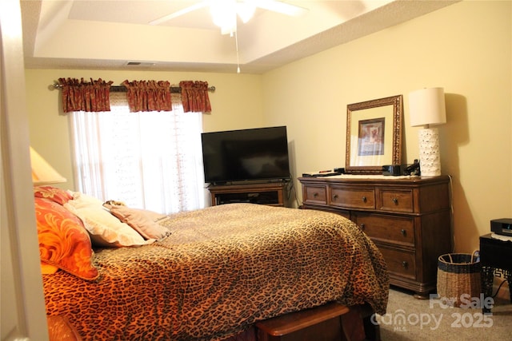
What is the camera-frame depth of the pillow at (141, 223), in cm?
235.7
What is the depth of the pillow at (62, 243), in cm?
163.2
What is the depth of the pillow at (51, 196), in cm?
211.5
